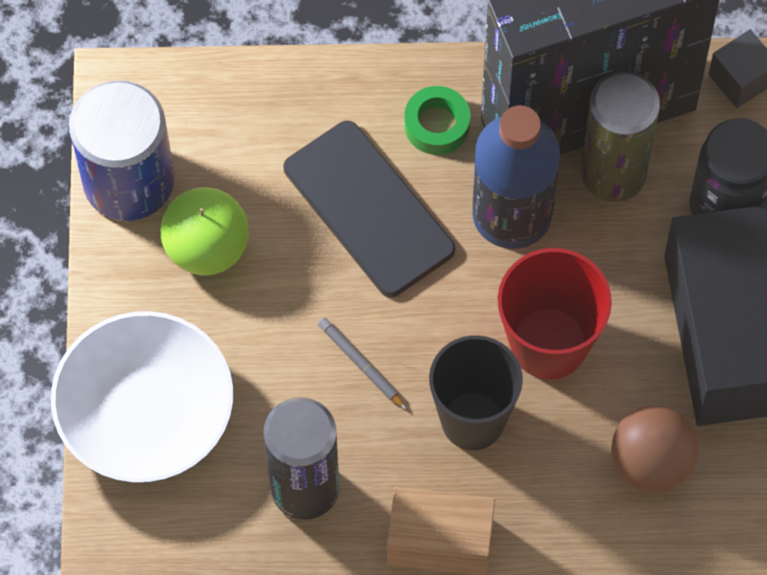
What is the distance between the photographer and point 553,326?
7.640ft

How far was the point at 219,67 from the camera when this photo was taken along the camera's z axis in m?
2.422

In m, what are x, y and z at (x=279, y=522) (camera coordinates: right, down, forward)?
(-0.080, 0.180, 2.272)

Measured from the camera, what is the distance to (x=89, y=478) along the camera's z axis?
90.01 inches

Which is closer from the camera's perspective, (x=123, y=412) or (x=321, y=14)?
(x=123, y=412)

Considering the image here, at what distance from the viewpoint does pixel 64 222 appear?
3368mm

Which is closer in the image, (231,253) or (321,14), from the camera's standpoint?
(231,253)

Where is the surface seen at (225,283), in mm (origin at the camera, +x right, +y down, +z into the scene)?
(-125, -3, 2348)

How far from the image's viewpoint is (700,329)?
2.249 meters

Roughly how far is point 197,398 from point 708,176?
43.1 cm

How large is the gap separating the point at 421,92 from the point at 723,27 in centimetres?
113.9

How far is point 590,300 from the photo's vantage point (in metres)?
2.289

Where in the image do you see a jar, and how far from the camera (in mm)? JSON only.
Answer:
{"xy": [731, 168], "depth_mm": 2268}

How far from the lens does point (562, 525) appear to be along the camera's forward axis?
2.270 meters

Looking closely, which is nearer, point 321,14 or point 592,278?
point 592,278

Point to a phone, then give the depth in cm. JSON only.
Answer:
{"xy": [369, 208], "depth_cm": 236.4}

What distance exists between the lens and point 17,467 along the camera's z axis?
3.255 meters

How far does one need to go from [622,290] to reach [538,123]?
0.625ft

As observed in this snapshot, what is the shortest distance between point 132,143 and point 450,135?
266 mm
